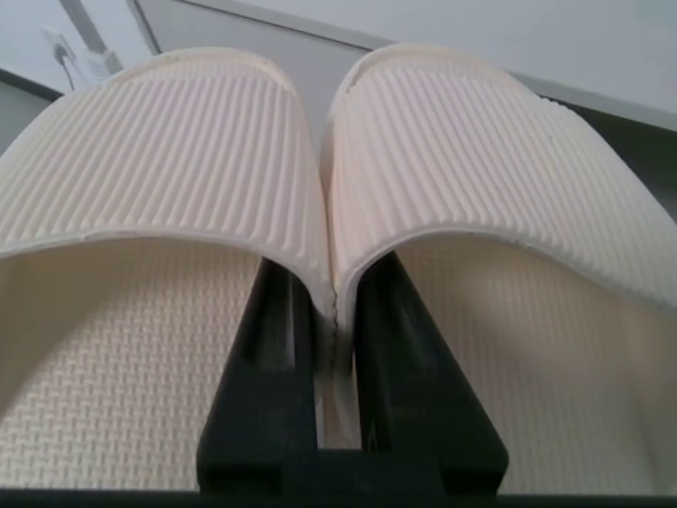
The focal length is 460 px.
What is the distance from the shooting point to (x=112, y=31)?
100.4 cm

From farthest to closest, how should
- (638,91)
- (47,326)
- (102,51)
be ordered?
(102,51), (638,91), (47,326)

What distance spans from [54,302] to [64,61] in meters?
1.390

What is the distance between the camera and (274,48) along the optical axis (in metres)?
0.350

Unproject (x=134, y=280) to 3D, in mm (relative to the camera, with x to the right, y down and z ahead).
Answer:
(-66, 8, 144)

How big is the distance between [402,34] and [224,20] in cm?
13.8

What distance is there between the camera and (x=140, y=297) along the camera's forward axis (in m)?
0.142

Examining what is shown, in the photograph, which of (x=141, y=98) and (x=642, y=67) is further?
(x=642, y=67)

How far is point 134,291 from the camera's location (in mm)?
143

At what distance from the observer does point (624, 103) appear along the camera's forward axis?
0.927ft

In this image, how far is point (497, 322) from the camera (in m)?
0.143

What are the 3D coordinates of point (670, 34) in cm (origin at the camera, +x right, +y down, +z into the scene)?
(18.8, -12.5, 28.1)

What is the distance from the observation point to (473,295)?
5.83 inches

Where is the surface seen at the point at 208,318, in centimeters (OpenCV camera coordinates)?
(-4.1, 2.0, 14.0)

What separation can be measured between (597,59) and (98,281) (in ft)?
0.981

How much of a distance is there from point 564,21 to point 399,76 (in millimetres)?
198

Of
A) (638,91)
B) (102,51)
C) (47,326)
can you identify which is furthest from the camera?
(102,51)

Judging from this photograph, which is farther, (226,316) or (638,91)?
(638,91)

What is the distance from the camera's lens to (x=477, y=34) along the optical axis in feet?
0.997

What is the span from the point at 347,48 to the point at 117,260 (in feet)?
0.798

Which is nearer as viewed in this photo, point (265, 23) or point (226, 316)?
point (226, 316)

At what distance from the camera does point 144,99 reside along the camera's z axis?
5.53 inches

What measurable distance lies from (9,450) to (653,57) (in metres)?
0.358
